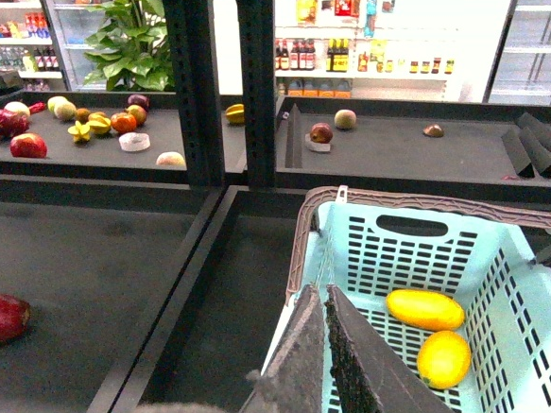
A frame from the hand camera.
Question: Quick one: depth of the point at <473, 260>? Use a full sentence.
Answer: In camera coordinates, the point at <473, 260> has a depth of 56.9 cm.

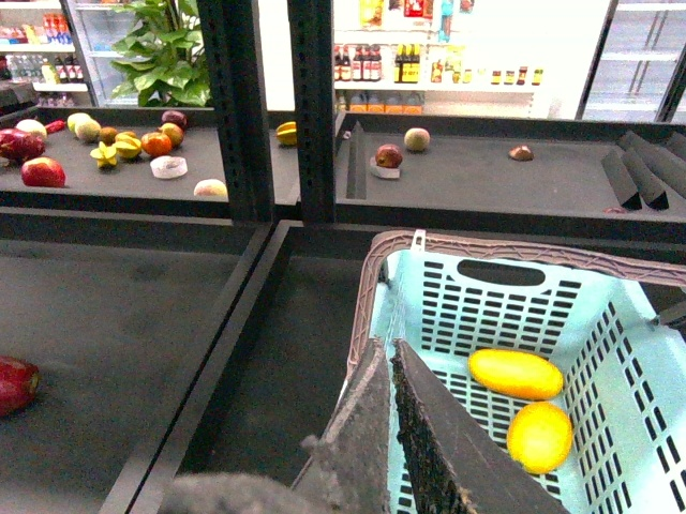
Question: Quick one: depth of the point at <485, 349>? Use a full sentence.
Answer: In camera coordinates, the point at <485, 349> has a depth of 56.8 cm.

